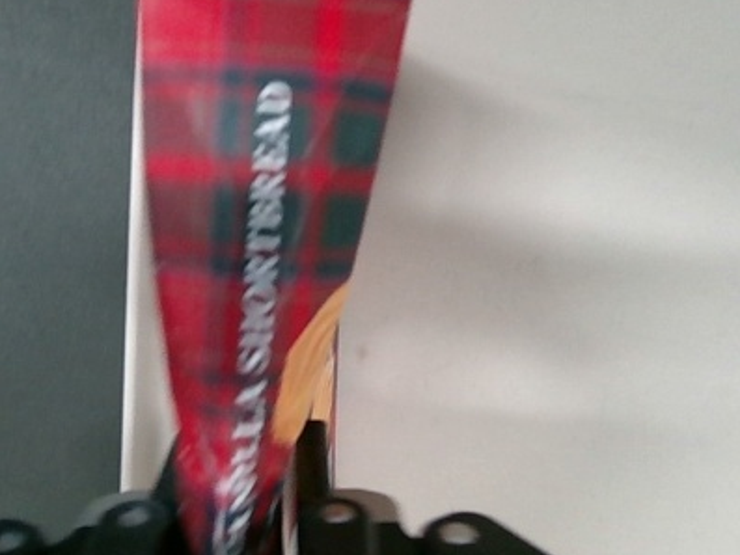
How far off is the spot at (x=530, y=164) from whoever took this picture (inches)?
8.8 inches.
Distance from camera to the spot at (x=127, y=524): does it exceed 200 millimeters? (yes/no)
No.
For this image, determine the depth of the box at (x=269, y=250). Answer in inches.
3.9 inches.
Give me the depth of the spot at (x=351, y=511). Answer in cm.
12.0 centimeters.
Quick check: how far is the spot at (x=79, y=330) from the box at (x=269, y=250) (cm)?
13.2 centimeters.
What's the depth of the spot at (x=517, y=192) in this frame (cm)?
22.4 centimeters.
